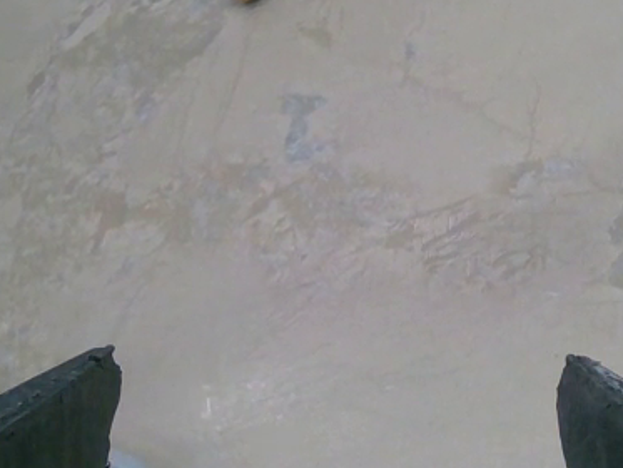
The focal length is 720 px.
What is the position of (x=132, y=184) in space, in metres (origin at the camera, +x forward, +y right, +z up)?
(0.487, -0.117, 0.032)

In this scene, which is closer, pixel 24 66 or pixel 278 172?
pixel 278 172

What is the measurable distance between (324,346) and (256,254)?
0.075 meters

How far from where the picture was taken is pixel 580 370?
130mm

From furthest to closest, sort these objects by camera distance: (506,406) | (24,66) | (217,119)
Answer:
(24,66) > (217,119) > (506,406)

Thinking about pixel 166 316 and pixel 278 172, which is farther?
pixel 278 172

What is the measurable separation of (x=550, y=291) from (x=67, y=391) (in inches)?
12.44

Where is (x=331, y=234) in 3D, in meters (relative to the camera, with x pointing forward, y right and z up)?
(0.436, 0.013, -0.001)

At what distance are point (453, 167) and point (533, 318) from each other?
108 millimetres

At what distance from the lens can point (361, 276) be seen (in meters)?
0.418

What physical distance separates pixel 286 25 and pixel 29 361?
0.283 metres

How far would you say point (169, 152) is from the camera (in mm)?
493

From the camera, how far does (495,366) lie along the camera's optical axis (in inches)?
14.81

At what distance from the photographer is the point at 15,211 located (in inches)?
19.65

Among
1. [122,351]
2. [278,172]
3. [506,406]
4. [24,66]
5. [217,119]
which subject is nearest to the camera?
[506,406]

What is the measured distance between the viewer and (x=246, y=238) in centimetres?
44.8

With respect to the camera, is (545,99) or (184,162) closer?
(545,99)

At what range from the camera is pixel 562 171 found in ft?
1.378

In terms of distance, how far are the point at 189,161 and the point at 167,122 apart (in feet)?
0.127

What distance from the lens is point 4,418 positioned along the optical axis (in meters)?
0.106

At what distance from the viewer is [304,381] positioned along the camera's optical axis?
0.397 metres

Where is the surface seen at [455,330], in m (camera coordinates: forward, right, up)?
(0.391, 0.080, -0.053)
